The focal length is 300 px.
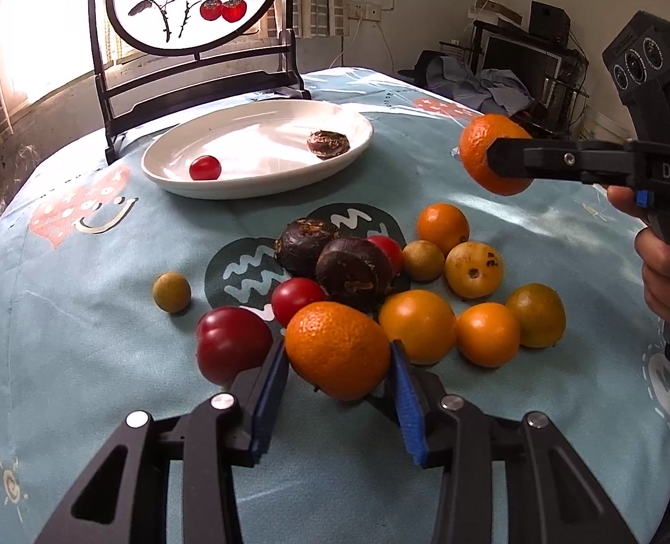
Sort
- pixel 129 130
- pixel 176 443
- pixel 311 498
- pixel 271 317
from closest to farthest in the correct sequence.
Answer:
pixel 176 443 → pixel 311 498 → pixel 271 317 → pixel 129 130

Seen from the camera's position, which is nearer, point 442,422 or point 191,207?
point 442,422

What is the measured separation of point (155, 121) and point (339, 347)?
57.4cm

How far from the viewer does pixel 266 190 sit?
0.717 ft

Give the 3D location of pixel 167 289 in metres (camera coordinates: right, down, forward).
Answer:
(-0.099, 0.010, 0.155)

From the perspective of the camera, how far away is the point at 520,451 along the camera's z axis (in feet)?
0.191

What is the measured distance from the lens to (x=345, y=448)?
118mm

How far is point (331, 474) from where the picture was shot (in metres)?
0.109

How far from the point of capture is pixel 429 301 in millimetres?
139

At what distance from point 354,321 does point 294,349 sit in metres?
0.025

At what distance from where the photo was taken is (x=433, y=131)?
35.3 cm

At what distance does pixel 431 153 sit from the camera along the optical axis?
1.030 feet

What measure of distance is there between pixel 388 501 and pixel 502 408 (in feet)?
0.249

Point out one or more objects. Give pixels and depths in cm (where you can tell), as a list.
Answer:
- blue cloth (73, 351)
- white plate (260, 186): 21.0 cm

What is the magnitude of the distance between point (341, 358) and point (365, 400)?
47 millimetres

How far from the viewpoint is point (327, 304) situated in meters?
0.115

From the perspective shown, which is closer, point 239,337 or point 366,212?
point 239,337

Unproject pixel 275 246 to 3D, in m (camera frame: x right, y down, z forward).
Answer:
(-0.039, -0.017, 0.190)
